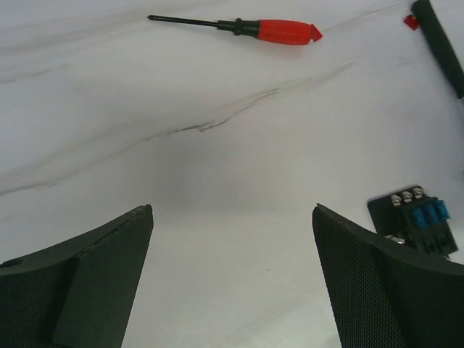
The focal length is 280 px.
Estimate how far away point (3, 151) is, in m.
0.225
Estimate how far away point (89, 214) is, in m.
0.229
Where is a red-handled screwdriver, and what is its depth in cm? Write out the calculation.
Location: (272, 30)
Endpoints: (148, 17), (321, 36)
Size in the image = √((321 - 148)² + (36 - 17)²) = 174 px
Actual size ≈ 18.6 cm
Depth = focal length · actual size / size in the image = 280 · 18.6 / 174 = 29.9 cm
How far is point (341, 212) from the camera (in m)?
0.278
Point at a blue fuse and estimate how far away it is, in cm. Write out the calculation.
Location: (417, 215)
Endpoints: (414, 208), (423, 228)
Size in the image = √((423 - 414)² + (228 - 208)²) = 22 px
Actual size ≈ 2.1 cm
Depth = focal length · actual size / size in the image = 280 · 2.1 / 22 = 26.7 cm
